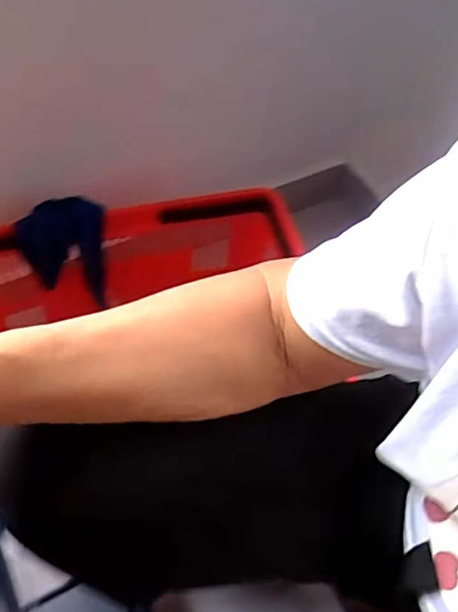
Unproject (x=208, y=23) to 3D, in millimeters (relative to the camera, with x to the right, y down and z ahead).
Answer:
(-16, -215, 418)

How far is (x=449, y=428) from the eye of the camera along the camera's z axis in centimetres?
30.6

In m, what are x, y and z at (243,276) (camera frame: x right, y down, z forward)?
(0.010, -0.020, 0.372)

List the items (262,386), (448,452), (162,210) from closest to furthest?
(448,452) < (262,386) < (162,210)

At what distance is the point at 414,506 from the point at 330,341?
0.531 ft

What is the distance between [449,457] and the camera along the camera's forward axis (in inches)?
12.25

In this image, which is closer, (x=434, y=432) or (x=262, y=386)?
(x=434, y=432)

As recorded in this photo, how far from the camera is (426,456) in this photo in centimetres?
32.6

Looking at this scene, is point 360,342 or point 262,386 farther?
point 262,386

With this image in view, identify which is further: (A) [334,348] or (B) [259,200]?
(B) [259,200]

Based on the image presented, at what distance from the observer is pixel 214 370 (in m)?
0.332

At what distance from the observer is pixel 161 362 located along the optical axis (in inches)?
12.15

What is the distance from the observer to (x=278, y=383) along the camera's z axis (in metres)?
0.373

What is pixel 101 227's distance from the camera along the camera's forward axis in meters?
0.702

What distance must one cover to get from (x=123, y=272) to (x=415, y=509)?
0.492 metres

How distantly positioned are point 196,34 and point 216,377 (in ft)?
0.918

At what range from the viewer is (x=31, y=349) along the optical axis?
270 millimetres

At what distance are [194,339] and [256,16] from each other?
246mm

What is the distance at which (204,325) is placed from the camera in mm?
331

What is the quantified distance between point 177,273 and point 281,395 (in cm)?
41.5

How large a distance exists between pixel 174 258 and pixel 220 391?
0.436 meters

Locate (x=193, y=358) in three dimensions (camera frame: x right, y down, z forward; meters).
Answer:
(-0.021, 0.032, 0.322)

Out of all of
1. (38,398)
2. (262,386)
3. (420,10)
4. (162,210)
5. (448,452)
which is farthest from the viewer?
(162,210)
